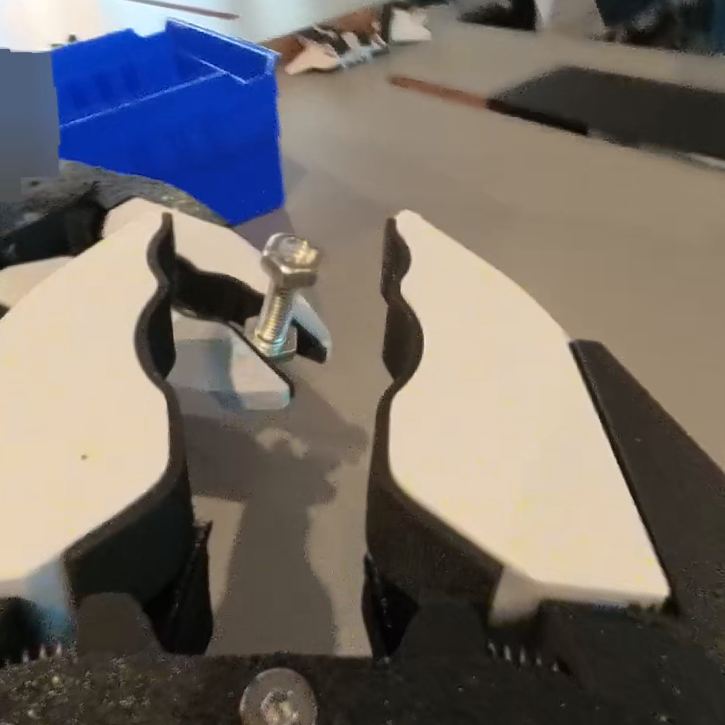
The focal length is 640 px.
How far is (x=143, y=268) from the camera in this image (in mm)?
101

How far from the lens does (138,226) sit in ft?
0.36

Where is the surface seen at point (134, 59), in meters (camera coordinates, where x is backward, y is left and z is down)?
(-0.477, 0.192, -0.253)

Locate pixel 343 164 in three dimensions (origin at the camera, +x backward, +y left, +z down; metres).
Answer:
(-0.457, 0.018, -0.150)

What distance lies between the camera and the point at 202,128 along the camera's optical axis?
0.35 metres

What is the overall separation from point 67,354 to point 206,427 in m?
0.20

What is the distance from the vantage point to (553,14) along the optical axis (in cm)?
270.6

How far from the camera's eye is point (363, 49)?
2.051 feet

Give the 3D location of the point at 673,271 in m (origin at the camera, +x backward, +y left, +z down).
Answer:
(-0.327, -0.146, -0.049)

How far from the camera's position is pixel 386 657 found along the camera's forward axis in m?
0.21

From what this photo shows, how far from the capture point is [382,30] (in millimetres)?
647

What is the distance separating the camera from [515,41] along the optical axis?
62.1 cm

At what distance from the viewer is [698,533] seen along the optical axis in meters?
0.07
